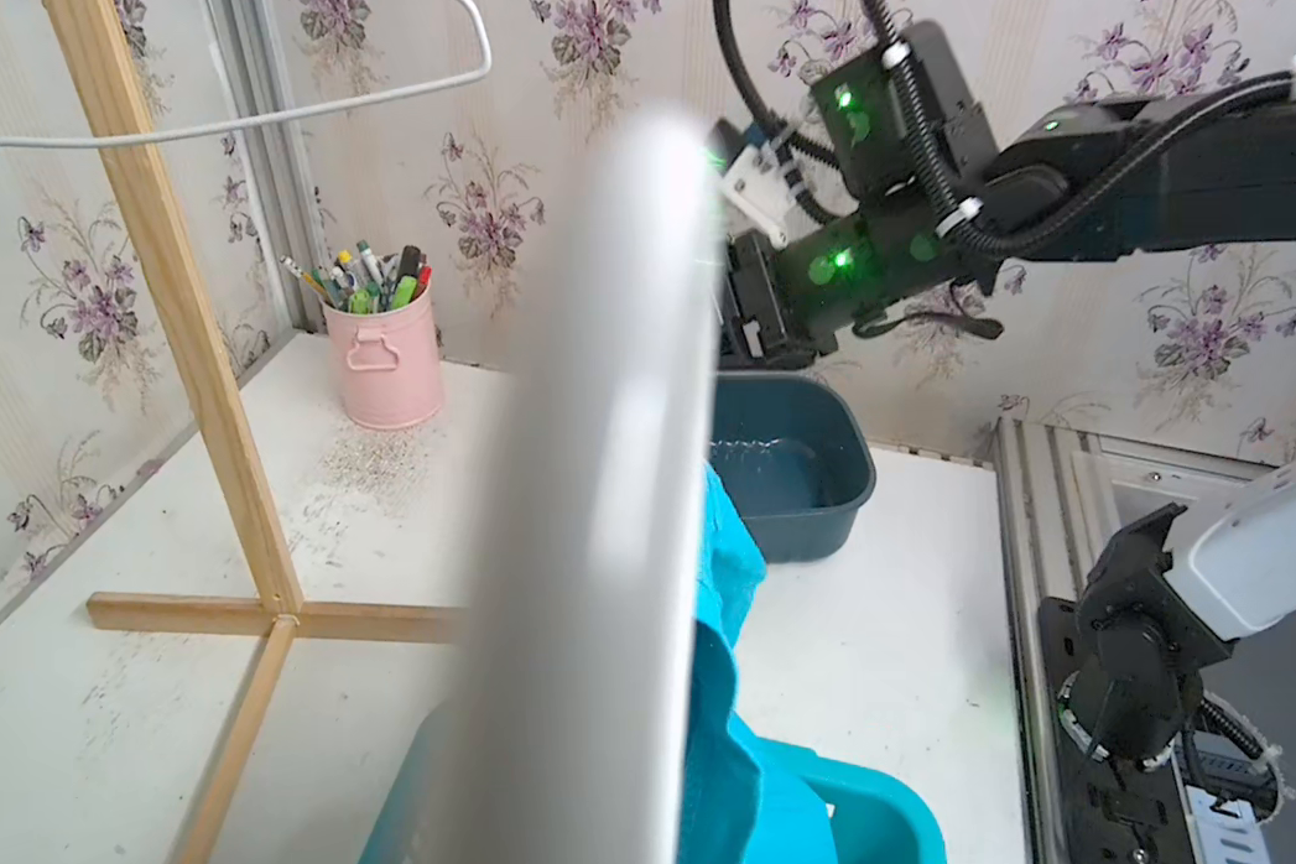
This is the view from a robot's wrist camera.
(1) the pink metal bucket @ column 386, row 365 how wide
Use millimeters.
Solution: ~88 millimetres
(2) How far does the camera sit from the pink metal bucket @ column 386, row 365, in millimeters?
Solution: ~713 millimetres
